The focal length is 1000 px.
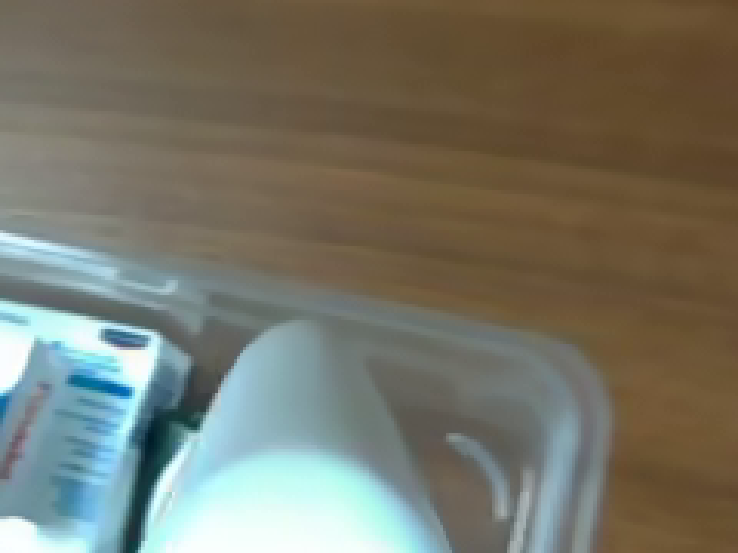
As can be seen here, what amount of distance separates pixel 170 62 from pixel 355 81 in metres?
0.073

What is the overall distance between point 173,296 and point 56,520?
0.094 meters

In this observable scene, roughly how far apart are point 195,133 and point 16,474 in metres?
0.147

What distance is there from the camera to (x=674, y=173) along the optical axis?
0.342m

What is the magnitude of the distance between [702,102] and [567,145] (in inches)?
1.87

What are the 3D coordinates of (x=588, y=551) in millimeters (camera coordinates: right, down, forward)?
(67, 85, 309)

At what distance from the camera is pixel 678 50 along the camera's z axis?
1.163 feet

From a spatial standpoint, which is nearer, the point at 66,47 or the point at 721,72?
the point at 721,72

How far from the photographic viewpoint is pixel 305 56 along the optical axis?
14.70 inches

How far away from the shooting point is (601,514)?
312mm

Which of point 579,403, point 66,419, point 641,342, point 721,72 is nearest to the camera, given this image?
point 579,403

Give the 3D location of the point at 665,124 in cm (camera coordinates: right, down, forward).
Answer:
(10.0, -5.2, 34.7)

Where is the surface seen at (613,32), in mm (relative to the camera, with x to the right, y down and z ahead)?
(86, -86, 360)

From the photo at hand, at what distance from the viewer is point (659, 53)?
0.355 meters

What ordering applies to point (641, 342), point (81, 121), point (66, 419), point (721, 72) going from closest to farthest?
point (66, 419) → point (641, 342) → point (721, 72) → point (81, 121)

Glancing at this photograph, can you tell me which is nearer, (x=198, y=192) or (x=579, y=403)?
(x=579, y=403)

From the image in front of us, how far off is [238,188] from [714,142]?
6.49 inches

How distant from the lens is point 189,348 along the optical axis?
1.131 feet

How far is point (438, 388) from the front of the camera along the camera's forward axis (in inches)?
13.05

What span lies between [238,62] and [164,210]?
0.208 ft

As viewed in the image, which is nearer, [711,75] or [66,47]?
[711,75]

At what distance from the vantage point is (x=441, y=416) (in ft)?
1.076

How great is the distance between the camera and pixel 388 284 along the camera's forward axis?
1.125 ft
